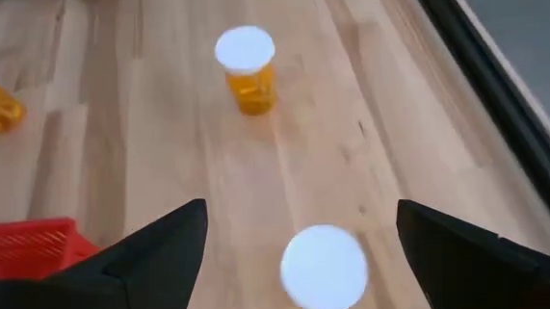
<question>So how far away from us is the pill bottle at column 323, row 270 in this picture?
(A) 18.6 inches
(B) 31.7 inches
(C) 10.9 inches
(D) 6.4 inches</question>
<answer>(D)</answer>
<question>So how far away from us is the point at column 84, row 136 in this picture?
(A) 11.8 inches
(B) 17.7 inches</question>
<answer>(A)</answer>
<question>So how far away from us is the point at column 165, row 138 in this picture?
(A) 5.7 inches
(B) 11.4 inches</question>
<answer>(B)</answer>
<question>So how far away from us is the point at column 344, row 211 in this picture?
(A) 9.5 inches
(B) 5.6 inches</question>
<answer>(A)</answer>
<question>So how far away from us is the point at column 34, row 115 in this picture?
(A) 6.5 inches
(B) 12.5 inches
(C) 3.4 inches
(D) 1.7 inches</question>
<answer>(B)</answer>
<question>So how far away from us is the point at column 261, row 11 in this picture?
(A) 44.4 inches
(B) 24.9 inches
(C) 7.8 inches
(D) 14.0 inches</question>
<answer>(D)</answer>
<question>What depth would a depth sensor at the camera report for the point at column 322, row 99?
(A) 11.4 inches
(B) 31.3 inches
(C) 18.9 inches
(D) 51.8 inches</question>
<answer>(A)</answer>
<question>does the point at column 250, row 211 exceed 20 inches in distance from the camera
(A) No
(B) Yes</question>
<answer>(A)</answer>
